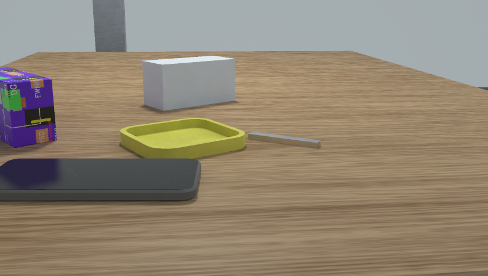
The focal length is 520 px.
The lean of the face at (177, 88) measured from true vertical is 0°.
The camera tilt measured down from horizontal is 15°.
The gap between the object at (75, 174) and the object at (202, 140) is 14 mm.
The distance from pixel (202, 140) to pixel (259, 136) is 54 mm.
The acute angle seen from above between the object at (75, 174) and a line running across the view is 1°.
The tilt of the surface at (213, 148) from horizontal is 90°.
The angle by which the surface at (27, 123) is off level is 90°.
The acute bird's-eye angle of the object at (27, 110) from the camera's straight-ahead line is 44°.
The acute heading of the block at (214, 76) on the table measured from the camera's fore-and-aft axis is 51°.
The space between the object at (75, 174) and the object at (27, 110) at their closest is 60 mm.
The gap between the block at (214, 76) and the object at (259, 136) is 154 mm.
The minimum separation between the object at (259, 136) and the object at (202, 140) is 12 mm.
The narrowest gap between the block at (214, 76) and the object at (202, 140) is 96 mm.
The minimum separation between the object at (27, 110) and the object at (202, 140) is 60 mm.
